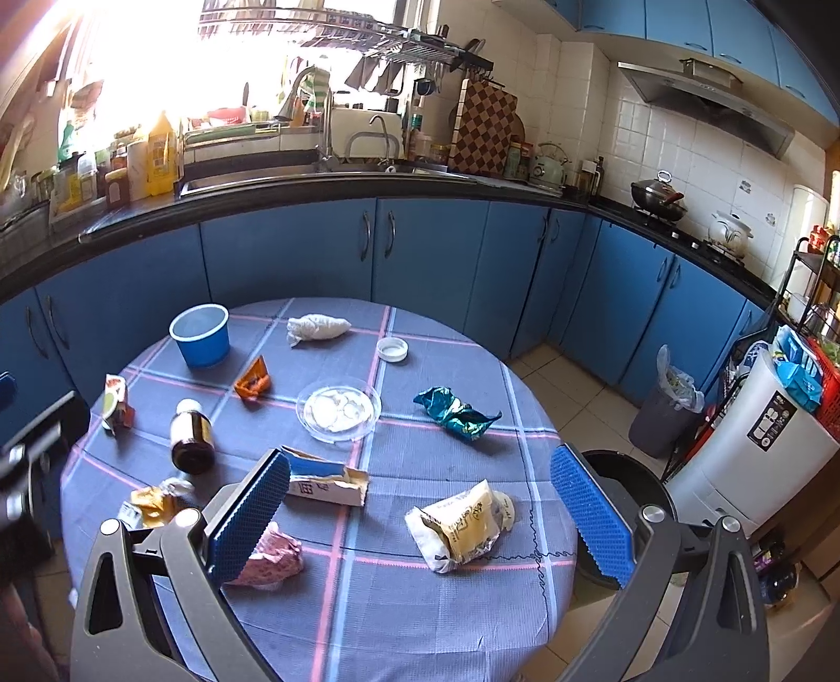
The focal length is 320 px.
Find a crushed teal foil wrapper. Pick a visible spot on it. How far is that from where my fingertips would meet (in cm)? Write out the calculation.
Where the fingertips would meet: pixel (422, 445), depth ≈ 12.9 cm
Crushed teal foil wrapper: pixel (455, 412), depth ≈ 31.8 cm
Ahead = object depth − fingertip depth = 31.8 − 12.9 = 18.9 cm
Right of the fingertips ≈ 3.5 cm
Down from the fingertips ≈ 1.9 cm
Distance = √(ahead² + right² + down²) = √(18.9² + 3.5² + 1.9²) = 19.3 cm
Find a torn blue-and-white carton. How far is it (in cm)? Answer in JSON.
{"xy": [323, 480], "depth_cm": 23.7}
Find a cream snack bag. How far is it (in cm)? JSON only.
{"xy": [460, 525], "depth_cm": 21.7}
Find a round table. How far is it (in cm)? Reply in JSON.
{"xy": [368, 604], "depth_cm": 18.1}
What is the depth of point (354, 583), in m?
0.19
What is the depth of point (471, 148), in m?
1.14
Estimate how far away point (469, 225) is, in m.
0.85
